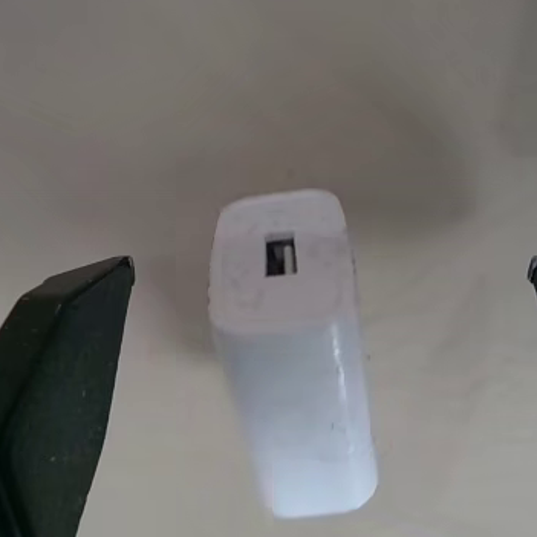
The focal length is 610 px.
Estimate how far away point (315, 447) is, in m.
0.10
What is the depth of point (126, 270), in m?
0.10
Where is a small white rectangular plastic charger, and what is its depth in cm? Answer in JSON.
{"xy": [291, 344], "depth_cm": 9.1}
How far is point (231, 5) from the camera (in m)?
0.10
